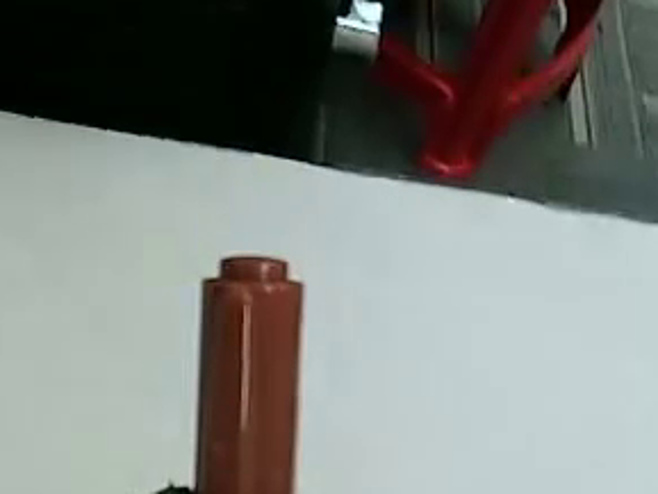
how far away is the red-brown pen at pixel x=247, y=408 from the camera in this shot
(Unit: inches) About 5.2 inches from the camera.
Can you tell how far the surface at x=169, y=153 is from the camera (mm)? About 452 millimetres from the camera.
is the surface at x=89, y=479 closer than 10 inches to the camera no
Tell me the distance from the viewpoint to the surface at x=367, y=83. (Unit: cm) Somewhere near 147.0 centimetres.
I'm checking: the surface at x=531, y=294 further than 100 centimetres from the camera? no
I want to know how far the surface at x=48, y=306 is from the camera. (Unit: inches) Looks like 15.7 inches.
